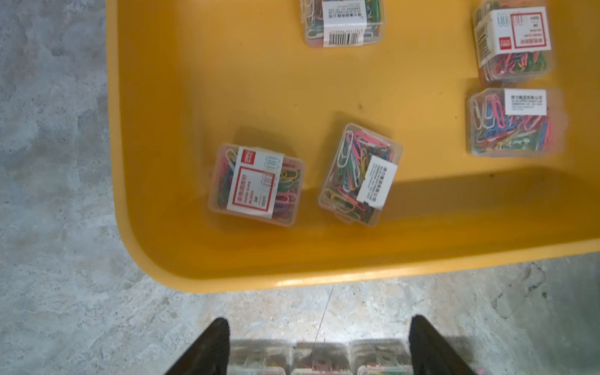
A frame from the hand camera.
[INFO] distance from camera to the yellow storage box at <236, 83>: 23 centimetres
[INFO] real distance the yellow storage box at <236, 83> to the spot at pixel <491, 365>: 33 centimetres
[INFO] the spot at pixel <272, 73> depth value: 23 centimetres
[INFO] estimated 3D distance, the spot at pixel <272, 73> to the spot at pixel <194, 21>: 8 centimetres
